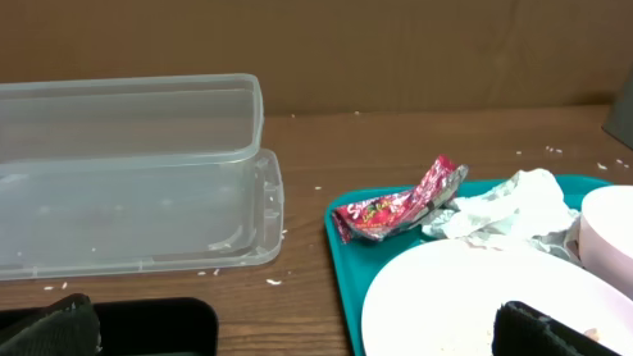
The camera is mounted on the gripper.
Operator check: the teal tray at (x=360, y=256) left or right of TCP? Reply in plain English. I'd say right.
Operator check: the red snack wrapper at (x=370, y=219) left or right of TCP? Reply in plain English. I'd say right.
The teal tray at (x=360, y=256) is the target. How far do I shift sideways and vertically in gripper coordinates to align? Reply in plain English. The sideways and vertical offset from the gripper's axis to the teal tray at (x=360, y=256) is 53 mm to the right and 146 mm down.
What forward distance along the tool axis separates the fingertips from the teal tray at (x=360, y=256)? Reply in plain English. 211 mm more.
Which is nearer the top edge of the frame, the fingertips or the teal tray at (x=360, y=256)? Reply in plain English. The teal tray at (x=360, y=256) is nearer the top of the frame than the fingertips.
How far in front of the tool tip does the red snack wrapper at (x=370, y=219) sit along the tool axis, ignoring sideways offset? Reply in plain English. 238 mm along the approach axis.
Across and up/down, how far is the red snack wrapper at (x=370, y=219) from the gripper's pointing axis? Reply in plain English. The gripper should go 65 mm to the right and 127 mm down.
